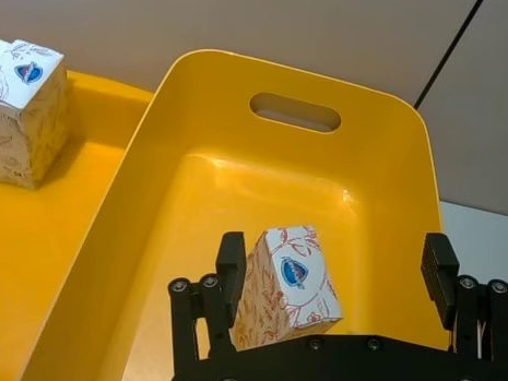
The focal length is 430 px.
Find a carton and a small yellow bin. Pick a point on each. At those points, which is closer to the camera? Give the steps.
Carton: at (16, 103), depth ≈ 27.4 cm
Small yellow bin: at (211, 166), depth ≈ 40.5 cm
Depths: 27.4 < 40.5
Closer: carton
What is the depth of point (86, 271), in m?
0.226
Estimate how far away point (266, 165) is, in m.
0.415
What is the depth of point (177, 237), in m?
0.357
